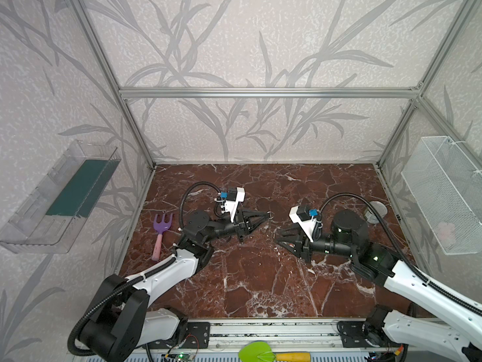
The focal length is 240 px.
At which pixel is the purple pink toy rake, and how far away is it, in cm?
(160, 227), 99.0 cm
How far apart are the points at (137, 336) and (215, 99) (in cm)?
85.0
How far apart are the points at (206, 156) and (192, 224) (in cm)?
71.2
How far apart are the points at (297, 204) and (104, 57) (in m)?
0.924
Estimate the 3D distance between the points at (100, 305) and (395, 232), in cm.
102.5
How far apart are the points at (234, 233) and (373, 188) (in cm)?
79.4
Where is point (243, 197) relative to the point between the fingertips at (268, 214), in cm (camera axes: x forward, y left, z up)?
-5.4, 7.0, 5.4
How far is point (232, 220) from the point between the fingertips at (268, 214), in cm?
10.6
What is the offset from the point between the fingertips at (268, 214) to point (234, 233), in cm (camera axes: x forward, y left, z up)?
-2.3, 9.6, -4.7
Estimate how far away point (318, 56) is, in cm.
88.1
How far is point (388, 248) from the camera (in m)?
0.544
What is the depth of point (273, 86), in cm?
97.3
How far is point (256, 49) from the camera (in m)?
0.861
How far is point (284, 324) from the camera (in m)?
0.788
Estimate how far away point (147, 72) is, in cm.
91.7
